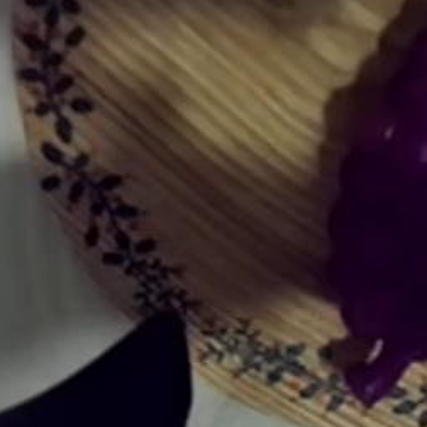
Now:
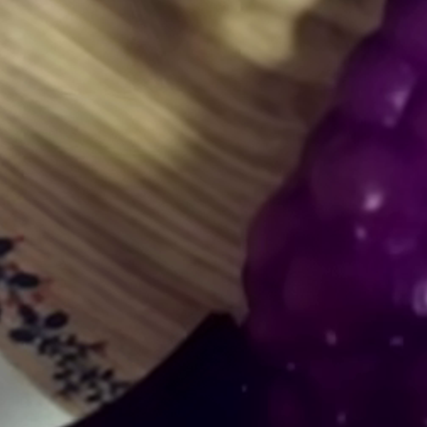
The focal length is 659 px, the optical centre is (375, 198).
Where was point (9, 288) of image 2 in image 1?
[110, 218]
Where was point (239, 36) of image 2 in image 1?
[317, 40]
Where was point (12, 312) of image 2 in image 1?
[109, 238]
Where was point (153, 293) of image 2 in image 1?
[230, 227]
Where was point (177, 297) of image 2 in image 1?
[248, 231]
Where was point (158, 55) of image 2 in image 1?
[259, 48]
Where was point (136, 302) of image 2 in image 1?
[215, 234]
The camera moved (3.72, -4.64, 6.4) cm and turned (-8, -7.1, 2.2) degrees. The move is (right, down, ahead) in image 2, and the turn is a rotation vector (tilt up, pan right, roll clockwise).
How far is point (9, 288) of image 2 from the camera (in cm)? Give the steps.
In image 1: (110, 218)
Lens distortion: too large to triangulate
Estimated depth ≈ 16.1 cm
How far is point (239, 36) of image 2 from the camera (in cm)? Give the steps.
In image 1: (317, 40)
Lens distortion: too large to triangulate
Estimated depth ≈ 15.0 cm
